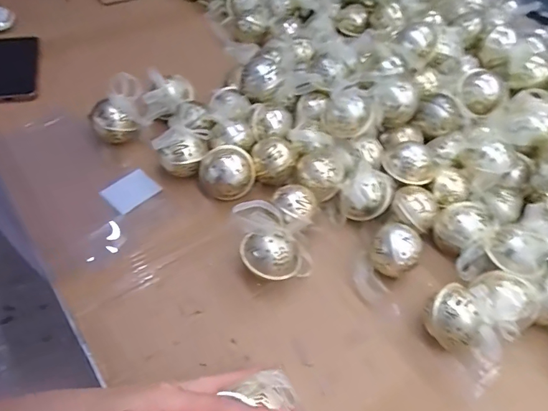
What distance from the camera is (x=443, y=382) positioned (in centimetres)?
40.1

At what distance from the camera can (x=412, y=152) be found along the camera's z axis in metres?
0.497

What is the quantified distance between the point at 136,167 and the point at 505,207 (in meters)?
0.435

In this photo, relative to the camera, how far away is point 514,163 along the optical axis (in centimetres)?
49.9

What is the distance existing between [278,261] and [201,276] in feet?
0.296

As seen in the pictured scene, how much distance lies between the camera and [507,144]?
489 millimetres

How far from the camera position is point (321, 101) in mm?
566

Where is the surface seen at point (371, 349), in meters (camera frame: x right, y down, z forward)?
(0.095, 0.140, 0.418)

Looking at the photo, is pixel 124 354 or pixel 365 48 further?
pixel 365 48

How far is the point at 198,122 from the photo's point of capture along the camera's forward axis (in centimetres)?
52.2

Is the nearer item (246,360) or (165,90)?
(246,360)

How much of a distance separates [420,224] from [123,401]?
0.349 meters

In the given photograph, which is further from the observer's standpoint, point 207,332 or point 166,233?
point 166,233

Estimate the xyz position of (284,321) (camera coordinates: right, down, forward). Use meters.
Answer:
(0.011, 0.114, 0.422)

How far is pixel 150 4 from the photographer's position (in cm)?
83.4

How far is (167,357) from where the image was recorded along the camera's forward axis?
384 millimetres

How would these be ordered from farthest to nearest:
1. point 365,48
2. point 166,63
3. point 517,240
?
point 166,63, point 365,48, point 517,240

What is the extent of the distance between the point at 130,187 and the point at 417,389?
0.370 metres

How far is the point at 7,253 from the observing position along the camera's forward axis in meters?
1.269

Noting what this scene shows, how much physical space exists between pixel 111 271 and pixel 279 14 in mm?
527

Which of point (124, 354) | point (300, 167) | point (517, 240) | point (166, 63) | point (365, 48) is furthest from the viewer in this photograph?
point (166, 63)

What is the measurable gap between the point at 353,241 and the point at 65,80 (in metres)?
0.609

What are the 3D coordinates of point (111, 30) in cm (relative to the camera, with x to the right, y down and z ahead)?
(-25.6, -27.5, 67.3)
